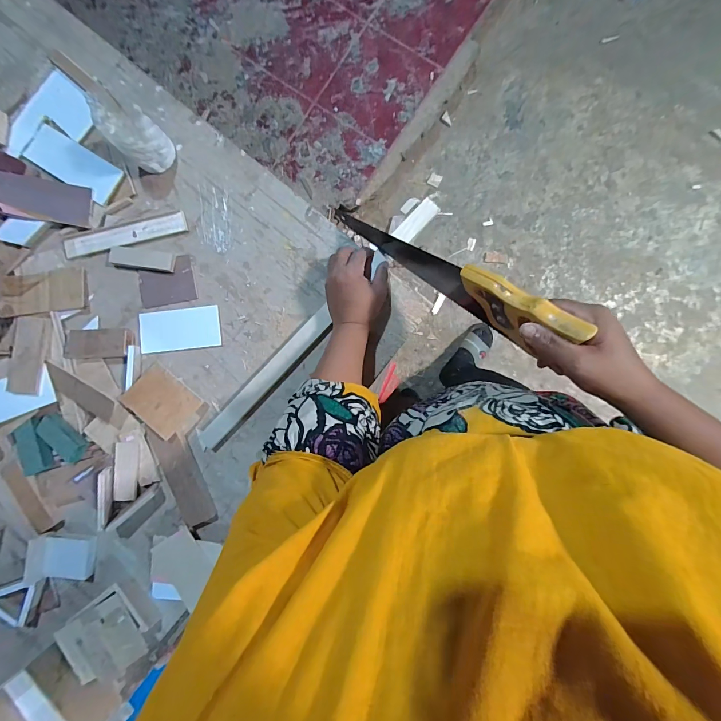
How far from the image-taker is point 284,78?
1109 millimetres

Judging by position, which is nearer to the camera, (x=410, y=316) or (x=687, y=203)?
(x=410, y=316)

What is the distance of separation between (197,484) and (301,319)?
30.4cm

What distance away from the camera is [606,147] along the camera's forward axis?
112.5 cm

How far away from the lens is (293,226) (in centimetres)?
54.0

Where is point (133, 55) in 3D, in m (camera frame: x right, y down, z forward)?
(-0.760, -1.021, 1.153)

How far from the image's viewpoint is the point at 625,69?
1110mm

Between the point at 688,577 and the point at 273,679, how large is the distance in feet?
0.64

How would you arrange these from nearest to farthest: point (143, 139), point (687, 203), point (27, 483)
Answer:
1. point (143, 139)
2. point (27, 483)
3. point (687, 203)

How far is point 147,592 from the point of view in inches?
20.81

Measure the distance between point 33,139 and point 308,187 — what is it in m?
0.69

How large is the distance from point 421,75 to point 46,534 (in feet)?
4.70

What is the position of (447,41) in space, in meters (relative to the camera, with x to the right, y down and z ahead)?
(0.263, -0.966, 1.043)

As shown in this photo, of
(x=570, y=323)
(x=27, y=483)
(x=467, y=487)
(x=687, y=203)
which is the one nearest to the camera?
(x=467, y=487)

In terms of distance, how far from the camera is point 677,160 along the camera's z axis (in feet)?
3.65

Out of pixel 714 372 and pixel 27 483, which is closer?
pixel 27 483

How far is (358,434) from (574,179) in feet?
4.09

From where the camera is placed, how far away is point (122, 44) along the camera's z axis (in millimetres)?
1156

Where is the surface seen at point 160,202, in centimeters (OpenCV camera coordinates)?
(-32.1, -25.4, 55.3)

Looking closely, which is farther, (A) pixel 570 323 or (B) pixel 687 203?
(B) pixel 687 203

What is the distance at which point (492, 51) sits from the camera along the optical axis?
1.14 metres

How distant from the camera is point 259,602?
18.5cm

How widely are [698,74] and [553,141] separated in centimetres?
46.5
